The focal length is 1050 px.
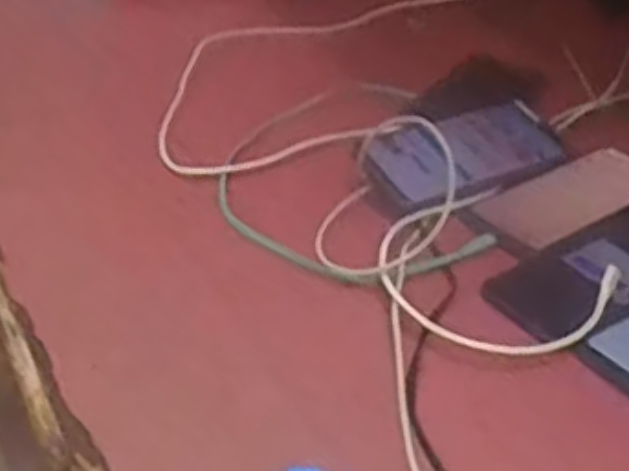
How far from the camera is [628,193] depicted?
0.77 meters

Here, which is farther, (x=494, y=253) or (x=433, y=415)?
(x=494, y=253)

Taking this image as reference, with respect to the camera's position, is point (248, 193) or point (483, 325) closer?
point (483, 325)

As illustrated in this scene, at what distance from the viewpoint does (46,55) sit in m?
1.02

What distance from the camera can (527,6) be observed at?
1126 millimetres

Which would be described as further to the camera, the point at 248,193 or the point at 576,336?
the point at 248,193

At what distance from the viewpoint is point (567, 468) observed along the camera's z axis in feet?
1.86

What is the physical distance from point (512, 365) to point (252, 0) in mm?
628

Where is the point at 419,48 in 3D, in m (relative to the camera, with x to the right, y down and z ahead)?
(0.107, -0.192, 1.076)

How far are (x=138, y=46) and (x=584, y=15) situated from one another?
489mm

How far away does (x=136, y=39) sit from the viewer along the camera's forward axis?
3.436 ft

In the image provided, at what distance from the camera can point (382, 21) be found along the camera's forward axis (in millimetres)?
1055

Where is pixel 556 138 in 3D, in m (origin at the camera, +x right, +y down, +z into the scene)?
(0.193, -0.077, 0.837)

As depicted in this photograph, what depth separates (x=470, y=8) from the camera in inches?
43.27

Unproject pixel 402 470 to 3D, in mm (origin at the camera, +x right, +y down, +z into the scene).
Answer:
(47, 125, 564)

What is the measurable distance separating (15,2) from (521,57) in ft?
1.79

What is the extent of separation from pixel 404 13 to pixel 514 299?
462mm

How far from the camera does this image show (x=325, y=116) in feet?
2.90

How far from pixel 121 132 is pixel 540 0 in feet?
1.63

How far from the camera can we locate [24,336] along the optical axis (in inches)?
24.96

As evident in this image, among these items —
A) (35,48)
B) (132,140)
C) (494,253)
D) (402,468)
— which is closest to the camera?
(402,468)

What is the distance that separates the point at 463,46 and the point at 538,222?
40.3 centimetres

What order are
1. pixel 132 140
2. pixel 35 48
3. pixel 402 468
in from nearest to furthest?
pixel 402 468
pixel 132 140
pixel 35 48
